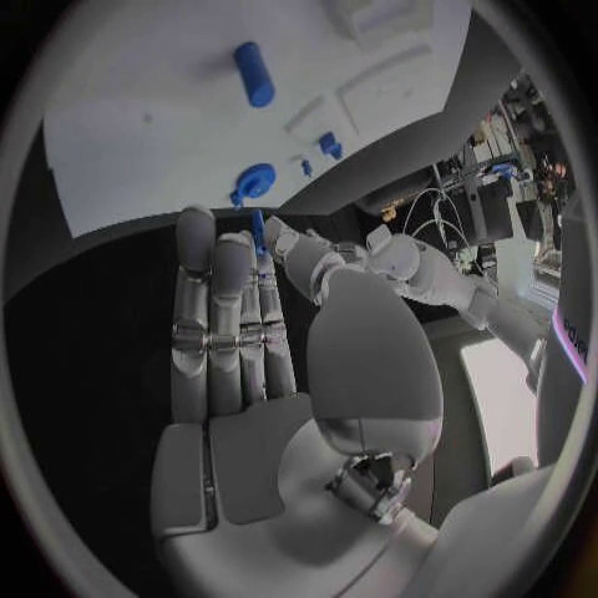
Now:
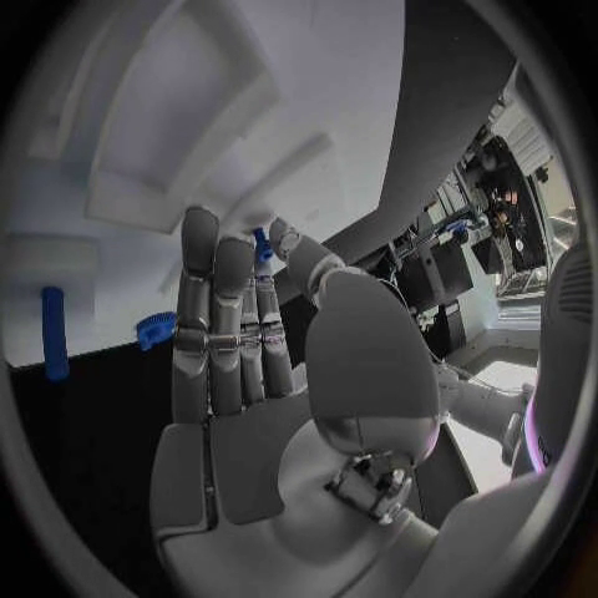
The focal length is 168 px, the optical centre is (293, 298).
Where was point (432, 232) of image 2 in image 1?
[478, 169]
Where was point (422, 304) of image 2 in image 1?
[464, 239]
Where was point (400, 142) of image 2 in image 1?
[463, 65]
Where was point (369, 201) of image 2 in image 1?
[437, 103]
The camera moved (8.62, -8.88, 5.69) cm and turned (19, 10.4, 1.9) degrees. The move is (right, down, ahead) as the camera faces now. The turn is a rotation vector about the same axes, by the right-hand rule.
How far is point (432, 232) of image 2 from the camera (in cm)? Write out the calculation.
Match in image 1: (478, 169)
Lens distortion: too large to triangulate
Depth by eye ~ 81.7 cm
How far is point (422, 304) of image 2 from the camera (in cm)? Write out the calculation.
Match in image 1: (464, 239)
Lens distortion: too large to triangulate
Depth by eye ~ 100.6 cm
